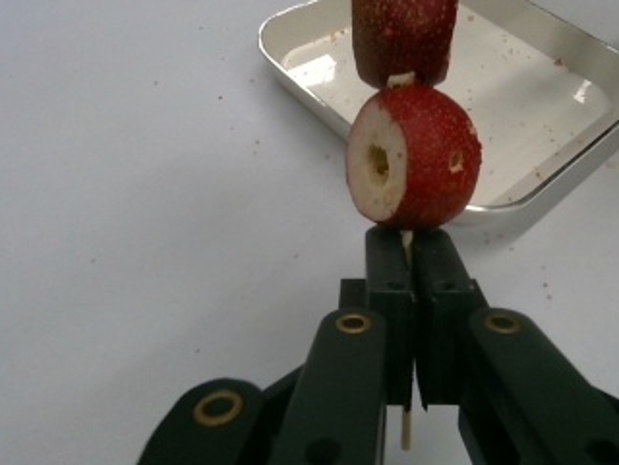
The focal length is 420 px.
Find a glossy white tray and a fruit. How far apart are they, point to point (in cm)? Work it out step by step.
Glossy white tray: pixel (552, 92), depth ≈ 21.6 cm
Fruit: pixel (414, 150), depth ≈ 6.9 cm
Difference across the image ≈ 10.8 cm
Depth difference = 21.6 - 6.9 = 14.7 cm
Distance = sqrt(difference across the image^2 + depth difference^2) = sqrt(10.8^2 + 14.7^2) = 18.2 cm
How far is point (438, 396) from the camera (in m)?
0.07
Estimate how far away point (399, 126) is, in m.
0.07
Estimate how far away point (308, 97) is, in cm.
17.9
